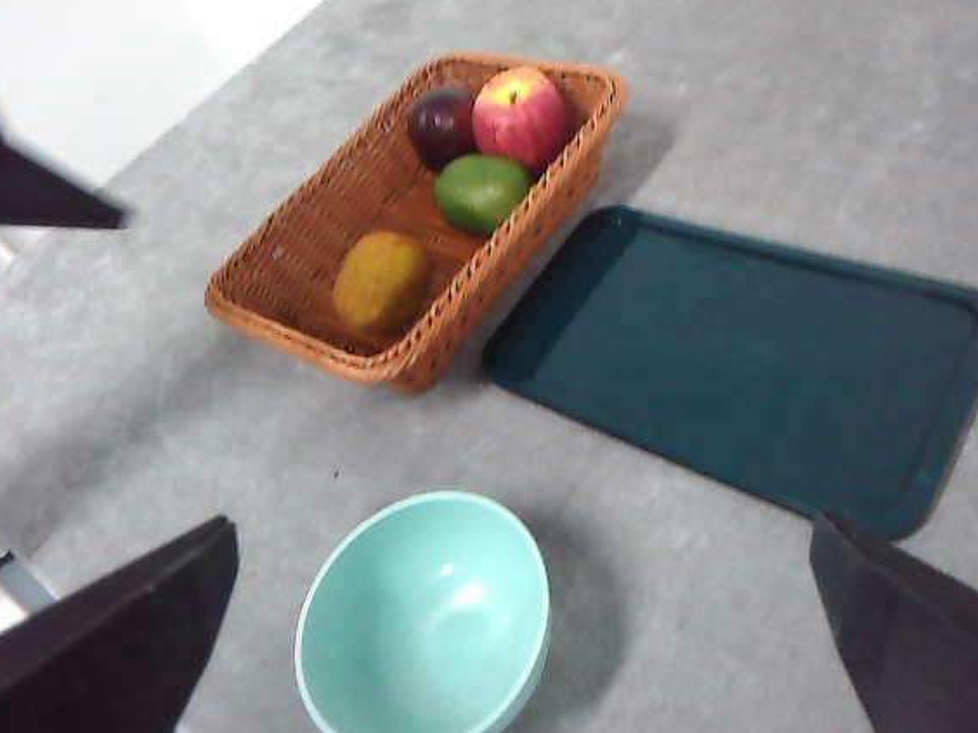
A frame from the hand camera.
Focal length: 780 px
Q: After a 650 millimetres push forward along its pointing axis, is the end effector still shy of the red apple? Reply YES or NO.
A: NO
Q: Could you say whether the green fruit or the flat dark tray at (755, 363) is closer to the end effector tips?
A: the flat dark tray
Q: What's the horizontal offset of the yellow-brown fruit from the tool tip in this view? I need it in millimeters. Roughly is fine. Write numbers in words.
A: left by ninety-two millimetres
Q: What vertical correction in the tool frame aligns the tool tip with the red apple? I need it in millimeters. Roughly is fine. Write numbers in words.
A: up by thirty millimetres
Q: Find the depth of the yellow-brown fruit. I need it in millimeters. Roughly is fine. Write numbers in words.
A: five hundred nine millimetres
